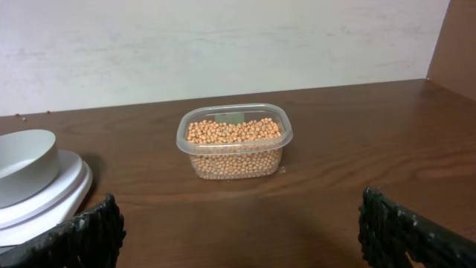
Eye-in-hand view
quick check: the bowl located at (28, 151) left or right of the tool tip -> left
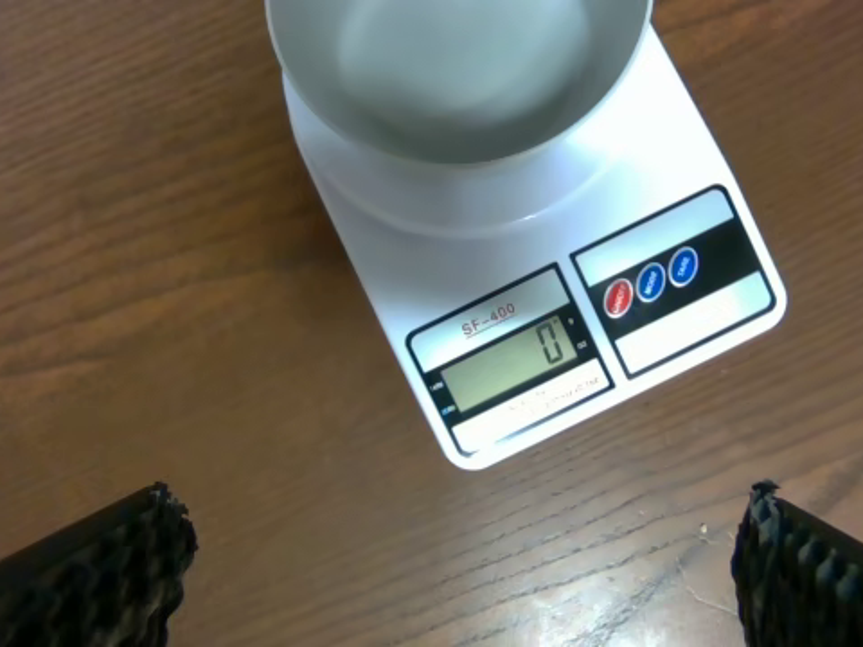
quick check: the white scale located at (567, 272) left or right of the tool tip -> right
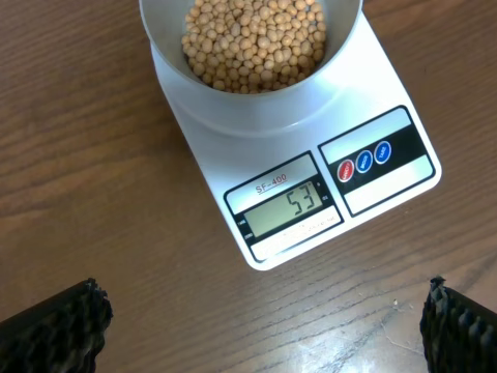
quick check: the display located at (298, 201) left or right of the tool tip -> right
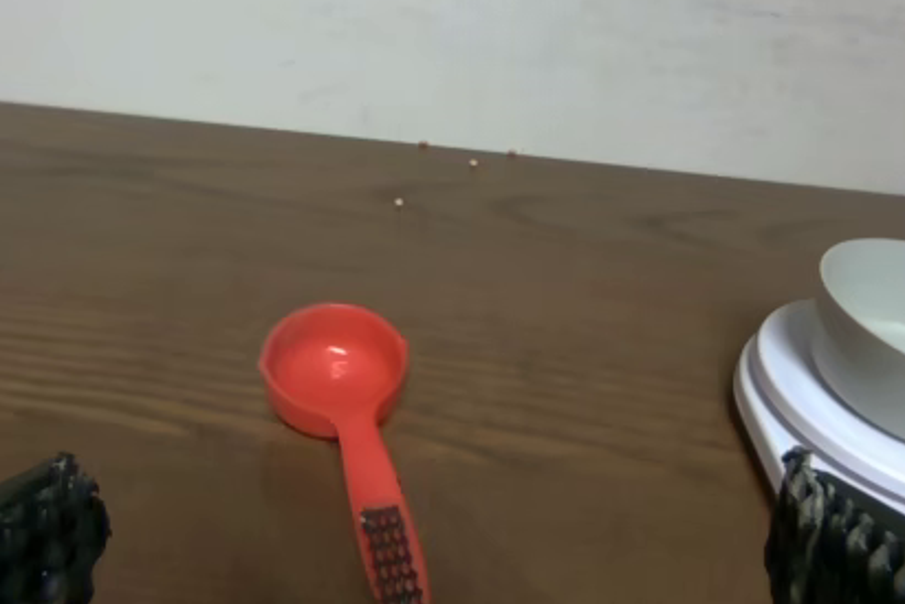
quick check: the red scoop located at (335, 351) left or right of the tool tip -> left
